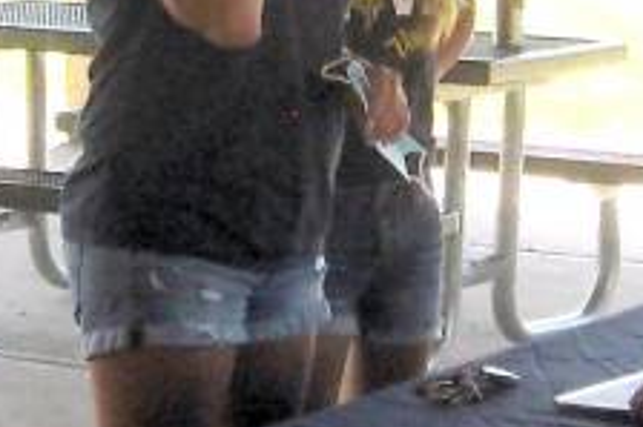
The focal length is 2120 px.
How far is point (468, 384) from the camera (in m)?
2.158
